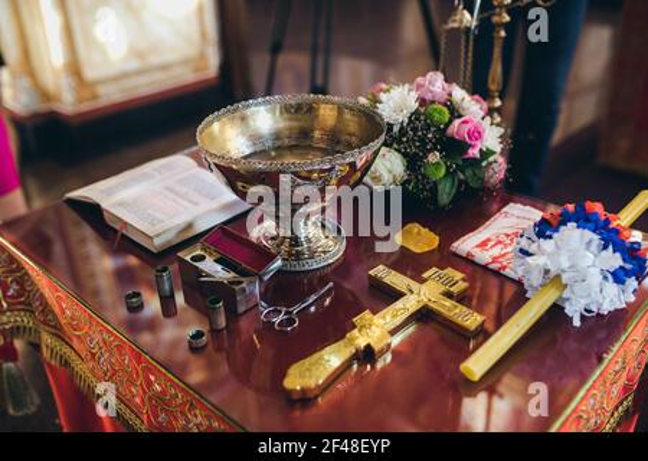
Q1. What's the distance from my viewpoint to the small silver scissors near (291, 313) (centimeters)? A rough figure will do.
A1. 122 centimeters

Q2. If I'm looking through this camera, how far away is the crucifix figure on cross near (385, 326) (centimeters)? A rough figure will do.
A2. 117 centimeters

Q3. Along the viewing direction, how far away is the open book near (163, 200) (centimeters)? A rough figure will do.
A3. 144 centimeters

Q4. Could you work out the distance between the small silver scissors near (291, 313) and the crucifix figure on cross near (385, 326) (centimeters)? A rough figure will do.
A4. 12 centimeters

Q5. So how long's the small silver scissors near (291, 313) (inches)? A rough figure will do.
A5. 4 inches

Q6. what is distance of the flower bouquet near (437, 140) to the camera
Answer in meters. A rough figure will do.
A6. 1.40 meters

